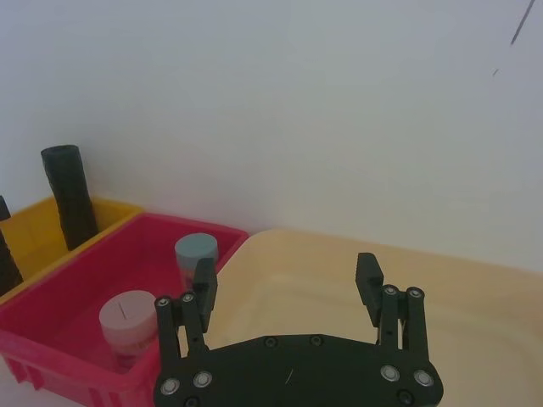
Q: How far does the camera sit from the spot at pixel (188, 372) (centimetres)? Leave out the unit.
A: 10.5
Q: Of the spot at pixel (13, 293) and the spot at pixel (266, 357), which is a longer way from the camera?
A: spot at pixel (13, 293)
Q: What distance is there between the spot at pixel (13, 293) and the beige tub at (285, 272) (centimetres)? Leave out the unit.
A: 30.3
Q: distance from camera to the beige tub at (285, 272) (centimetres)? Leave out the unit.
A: 45.1
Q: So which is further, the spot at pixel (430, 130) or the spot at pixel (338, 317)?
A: spot at pixel (338, 317)
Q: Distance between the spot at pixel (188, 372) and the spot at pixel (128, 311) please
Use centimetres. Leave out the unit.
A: 20.9
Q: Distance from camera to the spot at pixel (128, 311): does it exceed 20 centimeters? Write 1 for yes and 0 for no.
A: 1
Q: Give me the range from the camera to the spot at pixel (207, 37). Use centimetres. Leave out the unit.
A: 37.4
